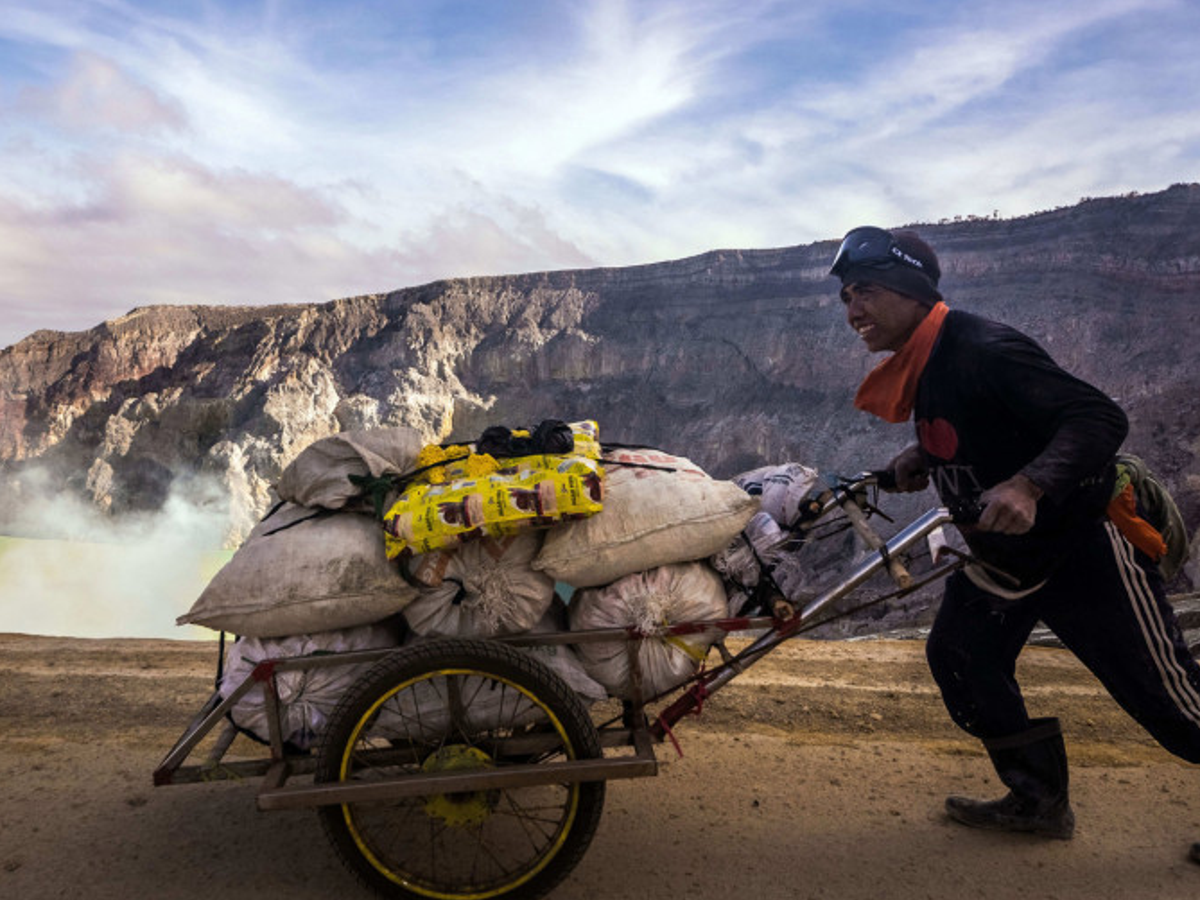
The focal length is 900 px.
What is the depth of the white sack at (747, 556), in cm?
319.3
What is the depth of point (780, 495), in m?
3.29
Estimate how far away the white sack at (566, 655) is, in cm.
309.2
